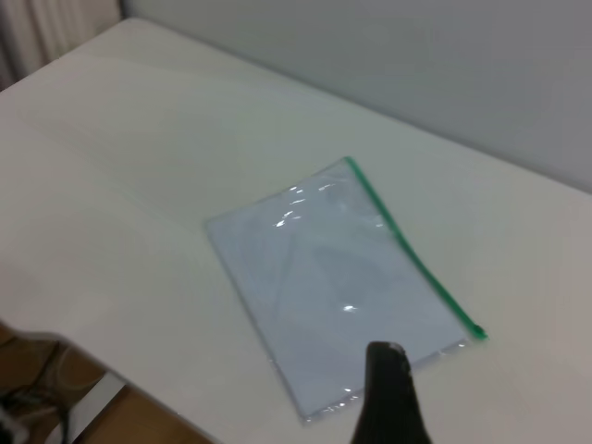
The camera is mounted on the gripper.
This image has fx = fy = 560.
Input: What is the distance between the camera and the point at <300, 347>? Roughly is fine. Tell me briefly.
Output: Looks like 64 cm.
Input: What distance is the point at <162, 66> from the camera at? Roughly is fine. Tell me briefly.
Output: 101 cm.
Input: For this image, determine the depth of the point at <275, 408>. Roughly is fine. Tell me briefly.
Output: 60 cm or so.
